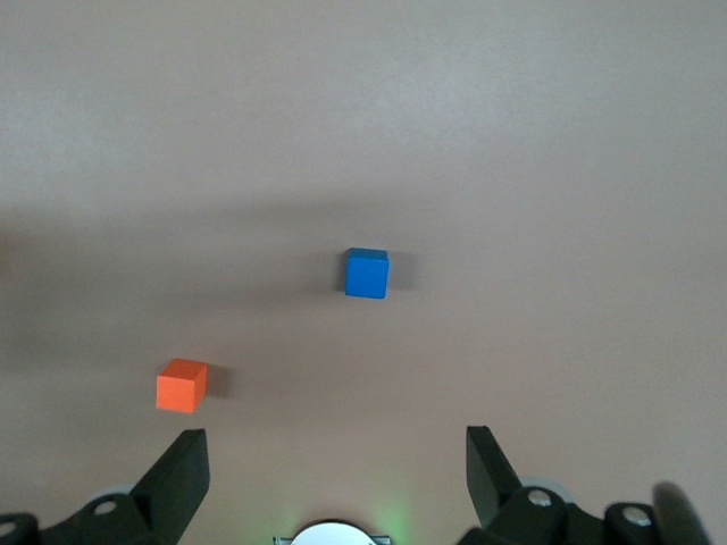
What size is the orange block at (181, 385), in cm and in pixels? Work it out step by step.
Actual size ≈ 6.7 cm
Edges: (177, 411), (185, 361)
Size in pixels = √((185 - 177)² + (411 - 361)²) = 51 px
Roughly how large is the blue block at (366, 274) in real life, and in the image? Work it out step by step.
Actual size ≈ 5.7 cm
Edges: (365, 296), (369, 250)
Size in pixels = √((369 - 365)² + (296 - 250)²) = 46 px
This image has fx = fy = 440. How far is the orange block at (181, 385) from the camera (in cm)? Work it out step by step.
Depth = focal length × actual size / size in pixels = 440 × 6.7 / 51 = 57.8 cm
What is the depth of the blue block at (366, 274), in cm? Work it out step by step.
Depth = focal length × actual size / size in pixels = 440 × 5.7 / 46 = 54.5 cm
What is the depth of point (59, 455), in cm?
67.2
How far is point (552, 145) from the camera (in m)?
0.53
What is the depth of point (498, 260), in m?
0.57
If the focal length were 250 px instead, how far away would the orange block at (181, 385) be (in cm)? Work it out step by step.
Depth = focal length × actual size / size in pixels = 250 × 6.7 / 51 = 32.8 cm
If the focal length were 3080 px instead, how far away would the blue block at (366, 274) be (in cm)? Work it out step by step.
Depth = focal length × actual size / size in pixels = 3080 × 5.7 / 46 = 381.7 cm
